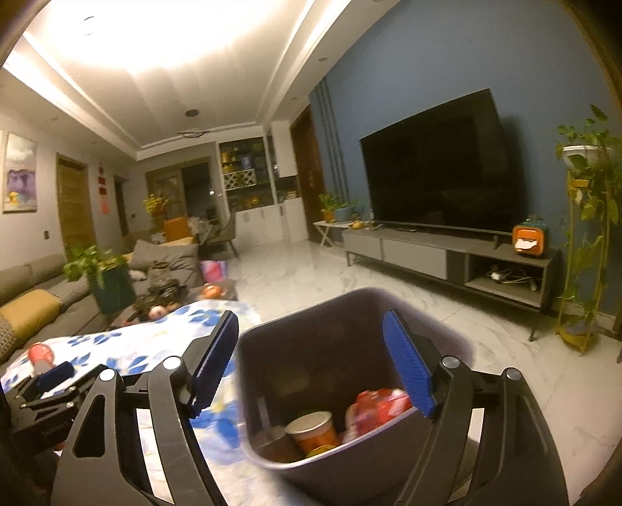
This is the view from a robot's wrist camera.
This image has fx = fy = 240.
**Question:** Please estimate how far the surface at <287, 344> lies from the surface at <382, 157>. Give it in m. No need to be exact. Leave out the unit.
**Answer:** 1.95

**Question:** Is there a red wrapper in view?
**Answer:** Yes.

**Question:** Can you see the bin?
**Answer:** Yes.

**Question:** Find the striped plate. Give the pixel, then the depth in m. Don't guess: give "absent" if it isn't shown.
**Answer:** absent

